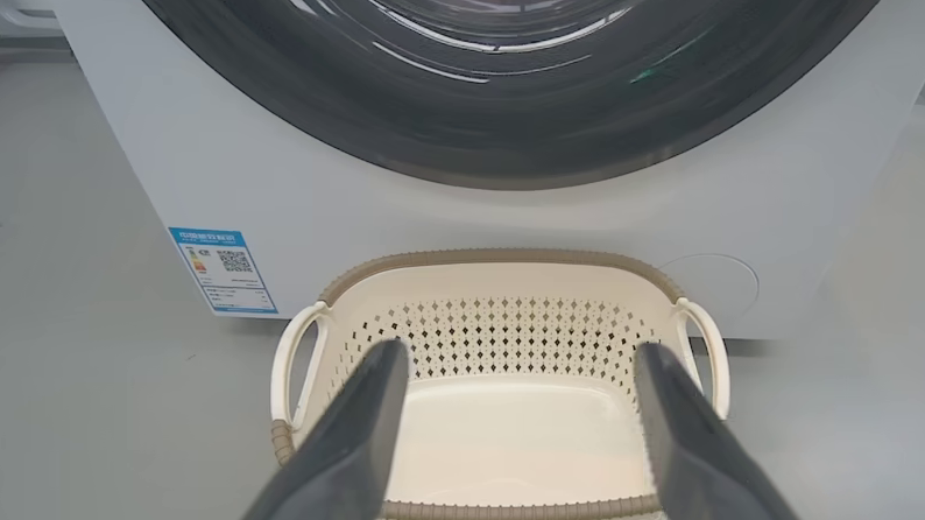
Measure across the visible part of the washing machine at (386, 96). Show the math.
Actual span ≈ 58.2 cm
Edges: (96, 96), (915, 96)
Span in the image = 915 − 96 = 819 px
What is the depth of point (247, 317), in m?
0.612
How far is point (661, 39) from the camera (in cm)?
34.2
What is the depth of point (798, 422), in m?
0.532
